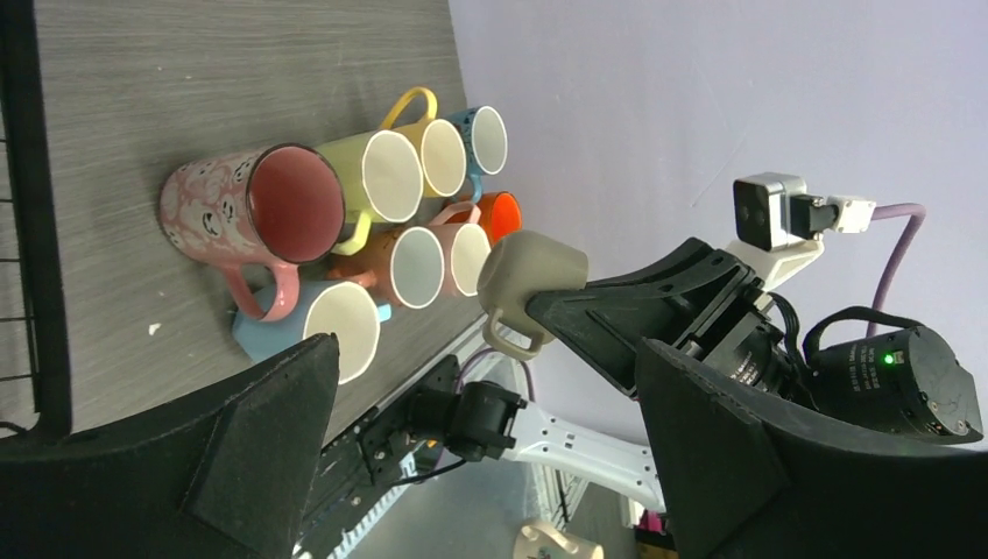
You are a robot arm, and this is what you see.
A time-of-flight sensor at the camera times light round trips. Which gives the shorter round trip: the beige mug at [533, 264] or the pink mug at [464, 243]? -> The beige mug
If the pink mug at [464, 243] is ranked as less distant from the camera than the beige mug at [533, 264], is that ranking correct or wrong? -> Wrong
